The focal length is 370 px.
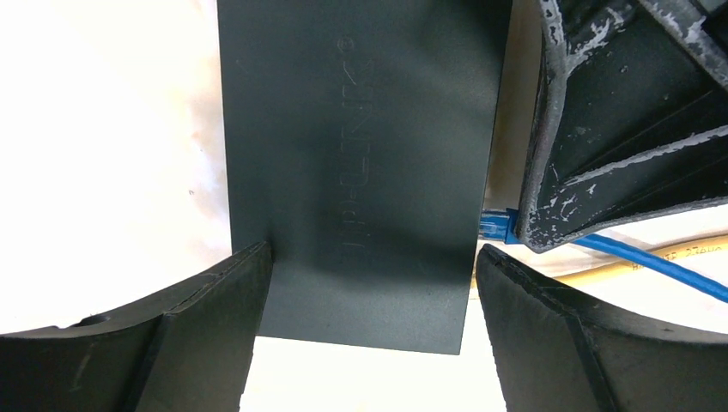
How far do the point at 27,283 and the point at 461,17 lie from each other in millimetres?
250

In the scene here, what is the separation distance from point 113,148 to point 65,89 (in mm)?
31

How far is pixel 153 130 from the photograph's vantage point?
0.17 metres

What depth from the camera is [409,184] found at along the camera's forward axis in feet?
0.46

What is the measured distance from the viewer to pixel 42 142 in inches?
6.80

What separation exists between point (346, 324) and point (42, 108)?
169 millimetres

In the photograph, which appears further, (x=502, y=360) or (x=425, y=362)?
(x=425, y=362)

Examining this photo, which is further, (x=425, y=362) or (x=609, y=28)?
(x=425, y=362)

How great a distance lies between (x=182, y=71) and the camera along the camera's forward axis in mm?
158

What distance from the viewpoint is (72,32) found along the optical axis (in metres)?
0.16

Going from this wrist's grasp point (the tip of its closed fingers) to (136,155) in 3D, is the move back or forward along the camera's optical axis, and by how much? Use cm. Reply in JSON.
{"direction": "forward", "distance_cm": 2.2}

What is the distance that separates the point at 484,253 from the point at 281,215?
7.9cm

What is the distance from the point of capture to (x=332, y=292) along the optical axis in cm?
15.5

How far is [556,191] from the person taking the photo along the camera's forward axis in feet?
0.41

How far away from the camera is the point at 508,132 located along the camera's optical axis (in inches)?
6.05

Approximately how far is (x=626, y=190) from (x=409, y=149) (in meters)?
0.07

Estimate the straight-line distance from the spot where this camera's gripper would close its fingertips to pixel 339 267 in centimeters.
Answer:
1.4

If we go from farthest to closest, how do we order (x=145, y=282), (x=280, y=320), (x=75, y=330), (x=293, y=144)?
(x=145, y=282) → (x=280, y=320) → (x=293, y=144) → (x=75, y=330)

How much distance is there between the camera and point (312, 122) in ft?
0.44

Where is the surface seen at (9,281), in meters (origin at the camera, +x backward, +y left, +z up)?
(-0.198, 0.194, -0.040)

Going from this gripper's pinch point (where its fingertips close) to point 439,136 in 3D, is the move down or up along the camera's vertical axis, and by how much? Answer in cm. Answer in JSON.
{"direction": "up", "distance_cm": 4.4}

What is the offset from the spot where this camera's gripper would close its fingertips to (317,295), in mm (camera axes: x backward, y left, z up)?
(-7, 22, -18)

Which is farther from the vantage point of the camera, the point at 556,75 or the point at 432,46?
the point at 432,46

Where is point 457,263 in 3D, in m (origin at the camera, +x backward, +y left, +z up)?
(-0.147, -0.034, -0.023)

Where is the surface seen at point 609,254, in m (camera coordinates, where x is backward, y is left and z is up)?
(-0.167, -0.109, -0.022)

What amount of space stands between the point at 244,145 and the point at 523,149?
0.370 ft

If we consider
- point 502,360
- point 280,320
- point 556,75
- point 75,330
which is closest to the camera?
point 75,330
